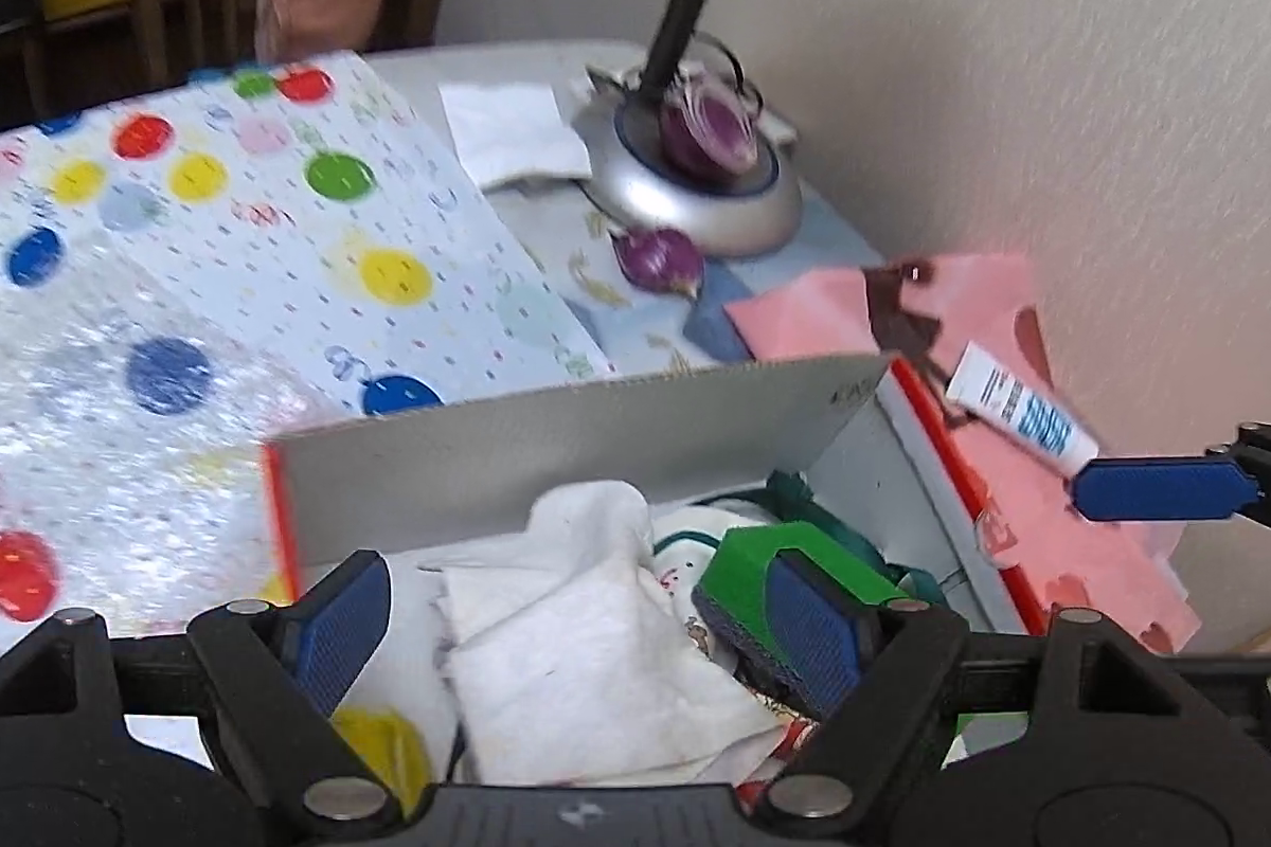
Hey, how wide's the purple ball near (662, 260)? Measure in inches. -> About 2.1 inches across.
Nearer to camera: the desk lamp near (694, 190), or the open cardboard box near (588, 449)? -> It looks like the open cardboard box is nearer.
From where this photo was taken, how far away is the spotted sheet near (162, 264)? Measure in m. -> Depth: 0.394 meters.
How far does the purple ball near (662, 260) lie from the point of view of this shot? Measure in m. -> Roughly 0.462 meters from the viewpoint.
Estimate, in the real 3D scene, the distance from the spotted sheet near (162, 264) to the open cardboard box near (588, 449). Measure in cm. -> It comes to 26.3 centimeters.
